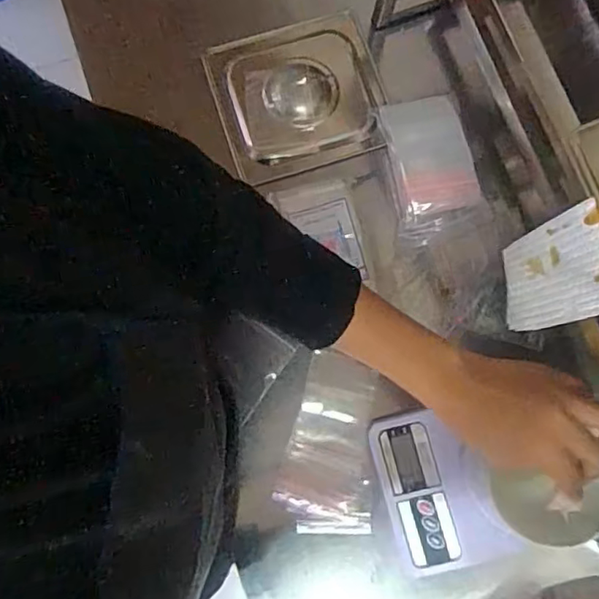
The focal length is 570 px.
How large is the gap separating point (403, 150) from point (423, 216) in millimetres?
71

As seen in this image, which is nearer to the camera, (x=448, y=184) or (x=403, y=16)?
(x=448, y=184)

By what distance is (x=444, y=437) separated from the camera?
52.6 centimetres

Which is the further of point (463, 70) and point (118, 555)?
point (118, 555)

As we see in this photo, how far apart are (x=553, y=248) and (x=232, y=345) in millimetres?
275

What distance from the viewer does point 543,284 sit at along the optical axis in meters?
0.41

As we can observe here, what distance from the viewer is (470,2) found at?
587mm

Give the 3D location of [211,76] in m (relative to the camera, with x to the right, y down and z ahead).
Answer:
(-0.096, -0.243, 0.606)

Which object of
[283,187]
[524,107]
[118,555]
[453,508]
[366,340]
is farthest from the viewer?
[118,555]

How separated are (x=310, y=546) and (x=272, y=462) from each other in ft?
0.27

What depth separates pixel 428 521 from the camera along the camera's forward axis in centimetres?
52.5

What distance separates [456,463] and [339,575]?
0.481ft

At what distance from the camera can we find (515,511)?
0.51m

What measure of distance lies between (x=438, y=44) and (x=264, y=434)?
46.9 cm

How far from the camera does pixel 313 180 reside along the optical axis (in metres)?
0.58

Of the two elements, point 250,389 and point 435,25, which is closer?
point 250,389

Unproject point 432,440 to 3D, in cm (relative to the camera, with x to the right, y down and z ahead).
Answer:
(12.1, 12.8, 52.8)

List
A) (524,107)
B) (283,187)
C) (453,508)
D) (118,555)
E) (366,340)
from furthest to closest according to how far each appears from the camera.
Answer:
(118,555) > (524,107) > (283,187) > (453,508) > (366,340)

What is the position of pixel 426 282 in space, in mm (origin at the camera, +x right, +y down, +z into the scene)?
(125, -18, 561)

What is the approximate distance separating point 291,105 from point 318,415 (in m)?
0.32

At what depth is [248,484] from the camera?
1.784 ft

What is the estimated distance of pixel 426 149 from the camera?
0.56 meters

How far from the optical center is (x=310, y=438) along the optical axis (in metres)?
0.55
